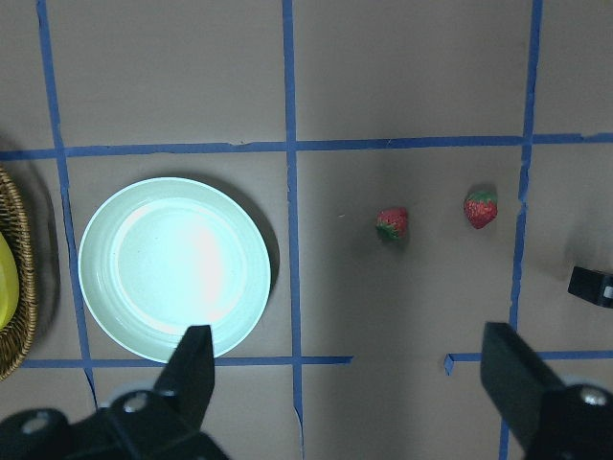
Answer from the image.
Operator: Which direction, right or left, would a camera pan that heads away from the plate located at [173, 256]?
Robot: Right.
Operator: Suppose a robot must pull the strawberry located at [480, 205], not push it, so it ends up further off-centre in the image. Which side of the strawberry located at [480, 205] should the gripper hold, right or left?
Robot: Right.
